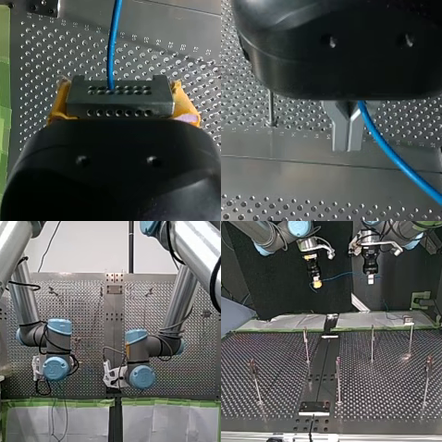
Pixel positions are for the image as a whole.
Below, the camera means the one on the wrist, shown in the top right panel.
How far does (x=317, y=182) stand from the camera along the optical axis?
52.1 cm

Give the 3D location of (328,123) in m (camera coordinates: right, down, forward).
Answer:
(-0.005, 0.023, 0.605)

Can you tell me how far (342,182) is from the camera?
1.727ft

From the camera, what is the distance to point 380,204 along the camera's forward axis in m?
0.509

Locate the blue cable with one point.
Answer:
(417, 180)

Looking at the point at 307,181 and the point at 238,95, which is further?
the point at 238,95

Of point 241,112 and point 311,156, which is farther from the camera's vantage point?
point 241,112

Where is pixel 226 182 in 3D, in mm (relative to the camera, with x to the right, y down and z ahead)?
(-155, 107, 504)

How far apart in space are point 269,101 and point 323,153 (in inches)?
4.79

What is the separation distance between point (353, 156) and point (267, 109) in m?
0.176

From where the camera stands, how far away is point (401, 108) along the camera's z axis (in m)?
0.651

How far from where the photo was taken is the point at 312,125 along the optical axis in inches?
23.55

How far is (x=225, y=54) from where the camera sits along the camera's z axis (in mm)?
702

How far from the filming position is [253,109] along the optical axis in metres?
0.608

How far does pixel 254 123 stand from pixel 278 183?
4.97 inches

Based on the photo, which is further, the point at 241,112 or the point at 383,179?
the point at 241,112

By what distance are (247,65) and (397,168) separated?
351 mm

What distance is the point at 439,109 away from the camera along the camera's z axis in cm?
65.9
